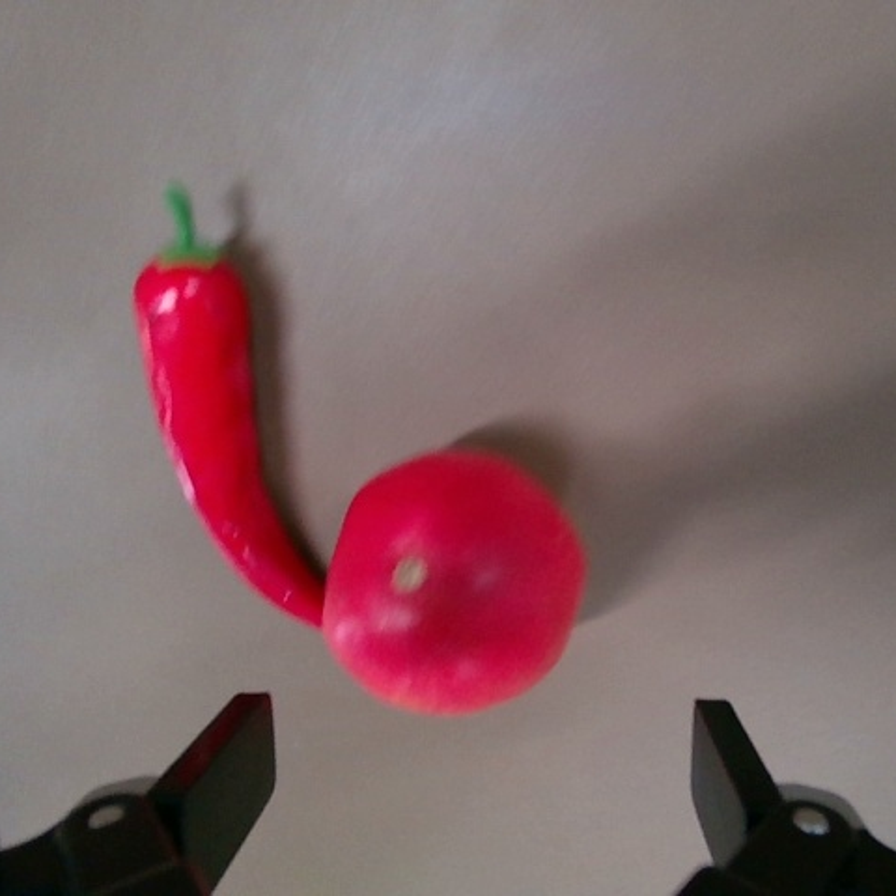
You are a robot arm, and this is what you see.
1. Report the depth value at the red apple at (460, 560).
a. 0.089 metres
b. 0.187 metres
b
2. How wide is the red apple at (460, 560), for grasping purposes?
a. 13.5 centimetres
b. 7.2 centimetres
b
